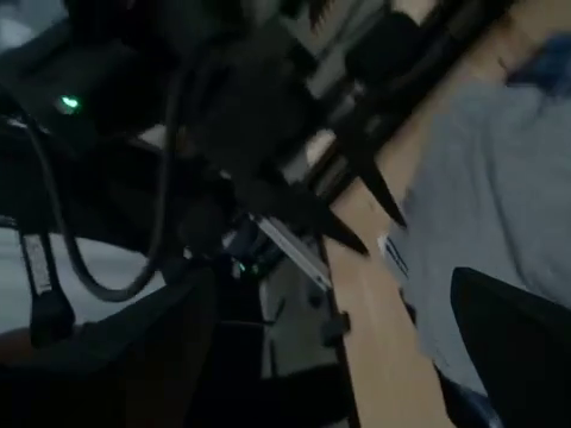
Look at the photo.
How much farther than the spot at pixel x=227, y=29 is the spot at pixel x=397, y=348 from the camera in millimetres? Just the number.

157

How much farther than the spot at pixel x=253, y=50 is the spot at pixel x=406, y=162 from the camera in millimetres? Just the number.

249

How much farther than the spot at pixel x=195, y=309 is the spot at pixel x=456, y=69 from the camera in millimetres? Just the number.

284

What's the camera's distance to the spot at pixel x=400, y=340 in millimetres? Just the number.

376

